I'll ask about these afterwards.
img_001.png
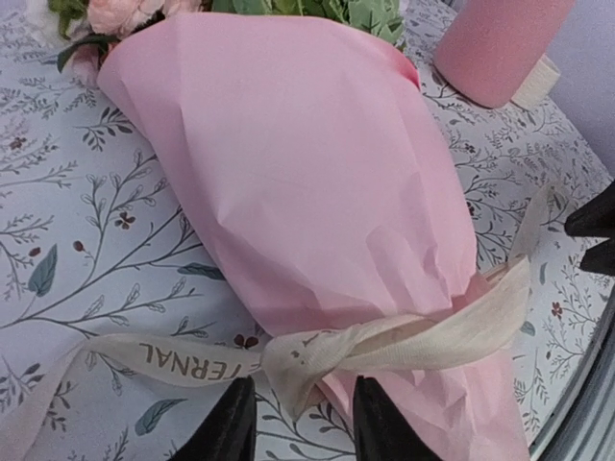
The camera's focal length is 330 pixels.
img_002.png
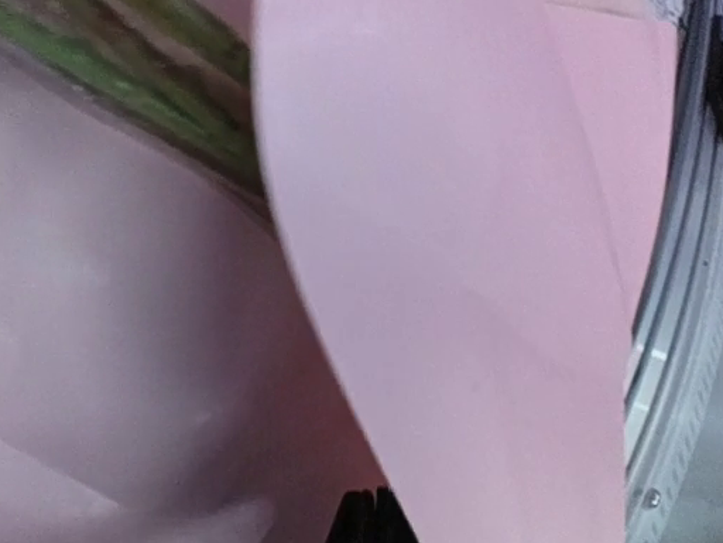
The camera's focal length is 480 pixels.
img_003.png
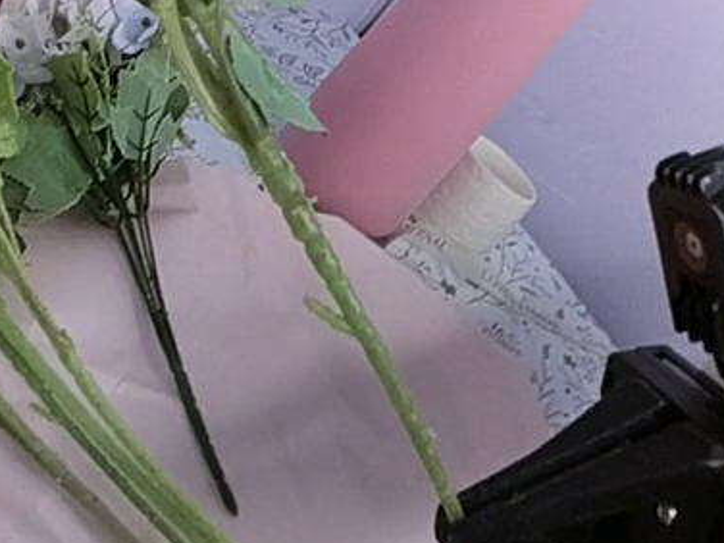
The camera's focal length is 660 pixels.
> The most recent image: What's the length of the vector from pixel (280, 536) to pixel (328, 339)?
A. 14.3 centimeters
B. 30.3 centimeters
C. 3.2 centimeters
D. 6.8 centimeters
A. 14.3 centimeters
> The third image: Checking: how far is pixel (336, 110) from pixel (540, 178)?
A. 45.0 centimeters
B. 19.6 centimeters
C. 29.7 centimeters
A. 45.0 centimeters
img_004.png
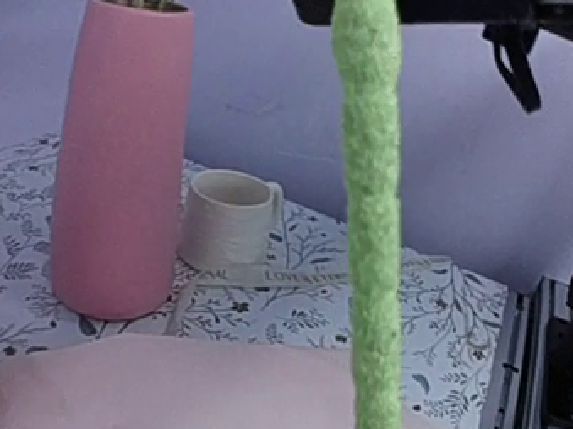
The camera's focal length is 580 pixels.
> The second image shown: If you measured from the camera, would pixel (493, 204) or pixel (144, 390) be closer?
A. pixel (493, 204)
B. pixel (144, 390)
B. pixel (144, 390)
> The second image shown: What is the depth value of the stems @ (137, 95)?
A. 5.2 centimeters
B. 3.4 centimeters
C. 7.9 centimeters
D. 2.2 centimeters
C. 7.9 centimeters
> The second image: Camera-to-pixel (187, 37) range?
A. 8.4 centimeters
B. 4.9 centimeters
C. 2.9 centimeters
A. 8.4 centimeters
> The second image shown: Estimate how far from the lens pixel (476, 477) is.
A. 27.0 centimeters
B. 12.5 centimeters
B. 12.5 centimeters
